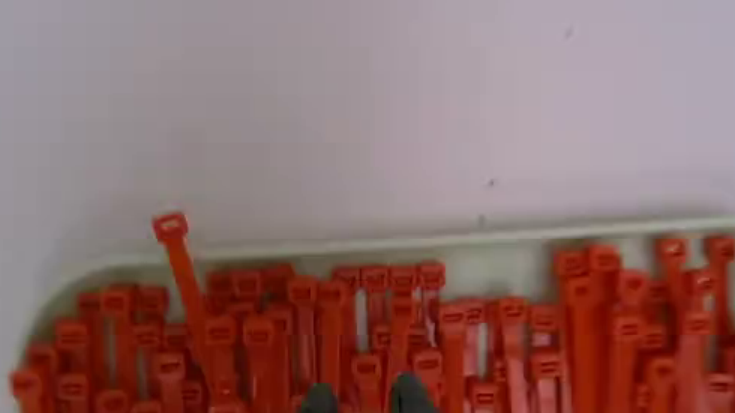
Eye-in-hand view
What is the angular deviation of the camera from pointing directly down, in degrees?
5

